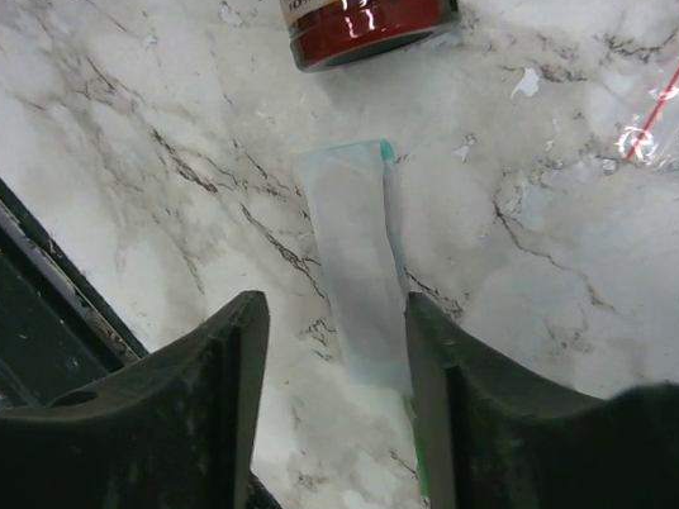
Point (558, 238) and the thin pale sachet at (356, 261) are 0.067 m apart.
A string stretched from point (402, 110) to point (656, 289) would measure 0.100 m.
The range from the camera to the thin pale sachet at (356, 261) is 0.176 m.
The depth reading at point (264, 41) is 0.158 m.
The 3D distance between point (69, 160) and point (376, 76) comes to 0.120 m.
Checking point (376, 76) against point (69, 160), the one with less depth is point (376, 76).
